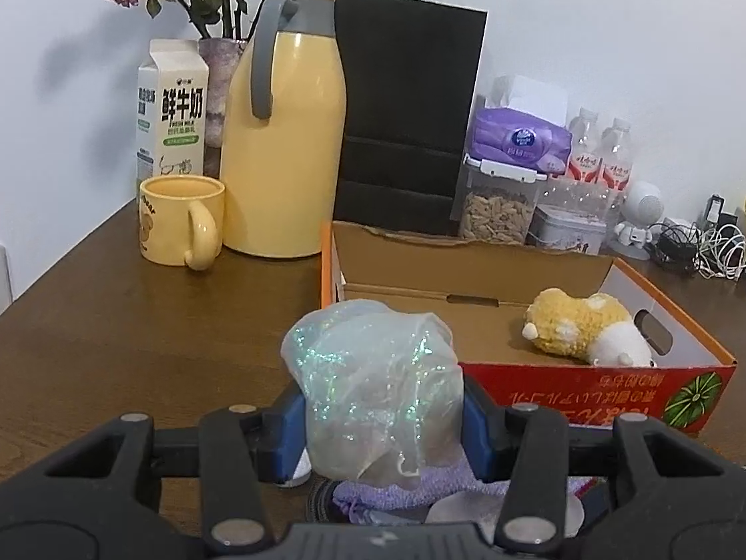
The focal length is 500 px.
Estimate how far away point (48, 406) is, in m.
0.272
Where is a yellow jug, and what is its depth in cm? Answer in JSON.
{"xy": [283, 132], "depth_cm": 49.7}
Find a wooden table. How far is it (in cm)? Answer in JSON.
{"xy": [56, 352], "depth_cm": 32.5}
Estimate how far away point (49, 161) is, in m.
0.721
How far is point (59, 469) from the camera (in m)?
0.071
